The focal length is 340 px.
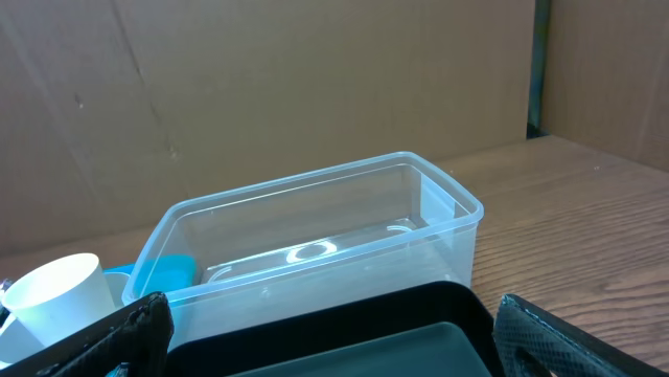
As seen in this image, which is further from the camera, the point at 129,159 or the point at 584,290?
the point at 129,159

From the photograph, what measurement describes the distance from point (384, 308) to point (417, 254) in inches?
2.20

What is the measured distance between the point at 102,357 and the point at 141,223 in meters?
0.63

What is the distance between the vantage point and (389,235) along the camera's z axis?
1.506 feet

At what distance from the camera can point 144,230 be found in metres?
0.60

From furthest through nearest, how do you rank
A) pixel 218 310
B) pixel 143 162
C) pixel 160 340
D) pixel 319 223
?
1. pixel 143 162
2. pixel 319 223
3. pixel 218 310
4. pixel 160 340

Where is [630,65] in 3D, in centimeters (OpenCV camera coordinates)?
(43.9, -17.8, 49.3)

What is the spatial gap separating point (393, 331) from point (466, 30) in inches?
19.80

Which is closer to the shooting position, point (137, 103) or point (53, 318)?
point (53, 318)

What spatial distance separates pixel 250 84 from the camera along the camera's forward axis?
54.6 cm

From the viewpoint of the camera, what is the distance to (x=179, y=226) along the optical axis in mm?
407

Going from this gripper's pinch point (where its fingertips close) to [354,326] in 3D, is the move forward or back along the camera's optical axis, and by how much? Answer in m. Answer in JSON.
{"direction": "forward", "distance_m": 0.204}

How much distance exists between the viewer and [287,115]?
1.891 feet

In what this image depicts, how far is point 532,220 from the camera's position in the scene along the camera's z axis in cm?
43.3

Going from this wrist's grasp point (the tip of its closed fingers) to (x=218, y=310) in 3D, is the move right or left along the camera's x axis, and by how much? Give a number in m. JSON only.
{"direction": "left", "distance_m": 0.093}

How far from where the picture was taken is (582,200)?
0.45 metres

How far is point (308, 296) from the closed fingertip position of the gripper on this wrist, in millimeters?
207

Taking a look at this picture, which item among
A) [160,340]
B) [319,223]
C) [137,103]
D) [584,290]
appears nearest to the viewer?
[160,340]

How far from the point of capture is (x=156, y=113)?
1.773ft

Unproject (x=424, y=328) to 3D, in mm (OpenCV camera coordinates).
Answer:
(85, 128, 307)

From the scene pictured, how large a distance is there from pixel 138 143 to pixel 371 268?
1.518 feet

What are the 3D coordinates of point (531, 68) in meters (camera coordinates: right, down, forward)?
(0.373, -0.221, 0.627)

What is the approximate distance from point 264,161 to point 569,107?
22.11 inches

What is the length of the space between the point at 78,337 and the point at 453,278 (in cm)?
30.9

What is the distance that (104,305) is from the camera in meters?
0.32

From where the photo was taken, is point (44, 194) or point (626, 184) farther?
point (44, 194)

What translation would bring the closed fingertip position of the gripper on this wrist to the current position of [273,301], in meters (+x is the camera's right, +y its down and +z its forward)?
(-0.049, 0.062, 0.192)
